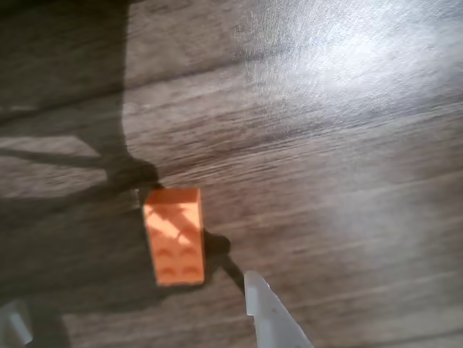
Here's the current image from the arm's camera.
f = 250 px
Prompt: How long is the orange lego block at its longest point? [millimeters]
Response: Roughly 32 mm.

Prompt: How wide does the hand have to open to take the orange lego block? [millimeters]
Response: Roughly 17 mm.

